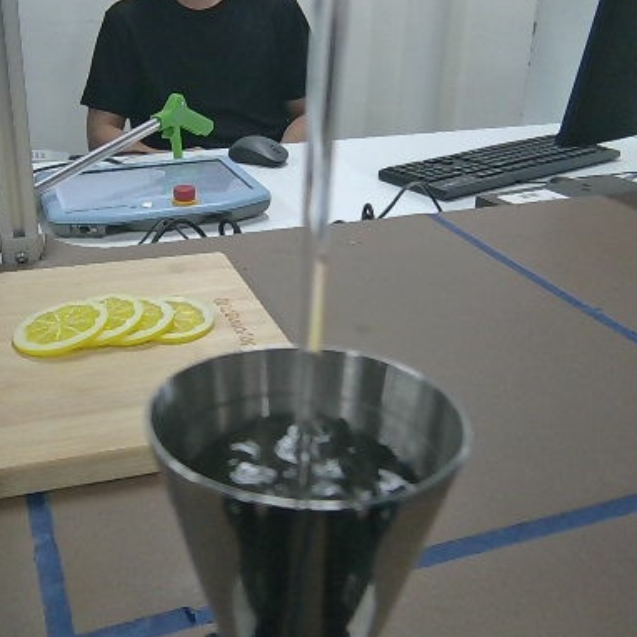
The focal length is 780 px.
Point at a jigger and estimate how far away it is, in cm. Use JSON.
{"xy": [304, 574], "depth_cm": 10.1}
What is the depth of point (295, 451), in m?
0.135
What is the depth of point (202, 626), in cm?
29.8
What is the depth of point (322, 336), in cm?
52.0
